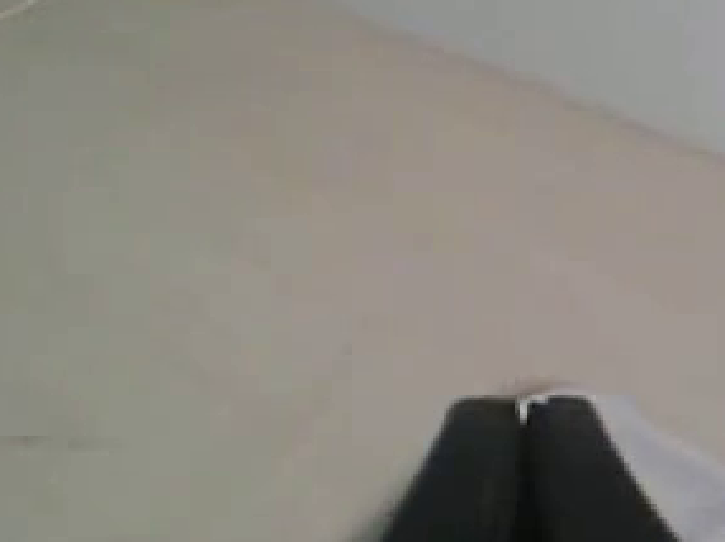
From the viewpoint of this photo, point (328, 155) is 28.7 inches away.
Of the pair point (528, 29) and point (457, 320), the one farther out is point (528, 29).
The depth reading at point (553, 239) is 25.7 inches.
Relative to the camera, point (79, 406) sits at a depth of 24.1 inches.
